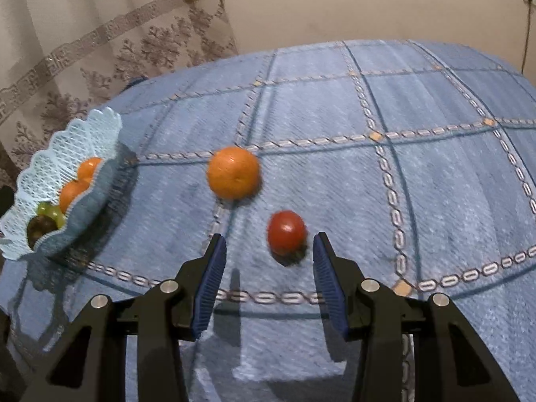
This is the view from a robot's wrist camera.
> Treated as a south-up map, would the red tomato at <286, 229> lie to the south of the oval orange fruit at <232, 168>?
No
> Measuring distance in pixels from the image's bottom edge, which of the oval orange fruit at <232, 168> or the red tomato at <286, 229> is farther?
The oval orange fruit
